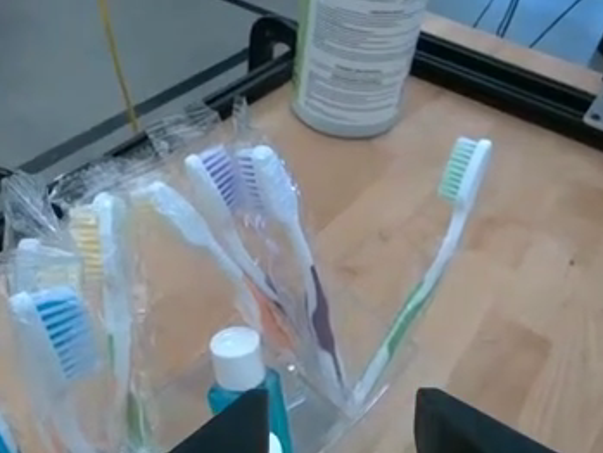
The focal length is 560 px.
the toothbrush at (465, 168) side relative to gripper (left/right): right
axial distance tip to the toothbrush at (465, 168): 15.0 centimetres
